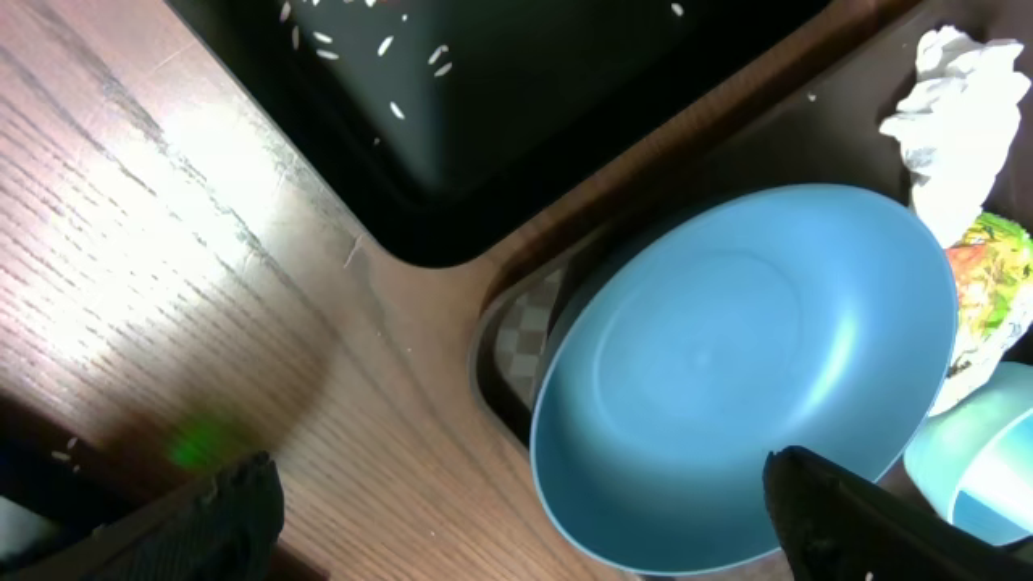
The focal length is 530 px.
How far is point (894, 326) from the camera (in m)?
0.251
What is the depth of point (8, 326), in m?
0.197
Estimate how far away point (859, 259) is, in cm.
24.1
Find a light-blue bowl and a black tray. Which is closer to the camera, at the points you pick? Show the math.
Light-blue bowl: at (759, 341), depth ≈ 27.1 cm
Black tray: at (436, 228), depth ≈ 20.5 cm
Depths: 20.5 < 27.1
Answer: black tray
